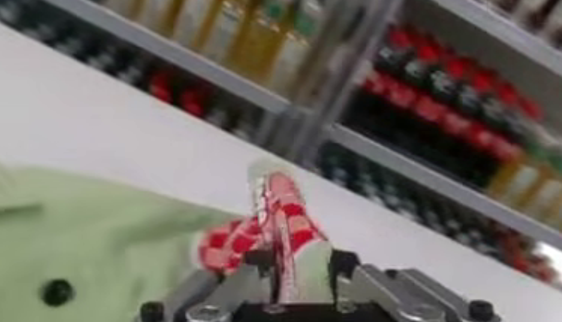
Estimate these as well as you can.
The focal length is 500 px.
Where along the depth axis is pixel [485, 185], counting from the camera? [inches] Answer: 47.4 in
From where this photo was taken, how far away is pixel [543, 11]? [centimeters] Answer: 107.5 cm
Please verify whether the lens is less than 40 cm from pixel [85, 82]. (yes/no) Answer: no
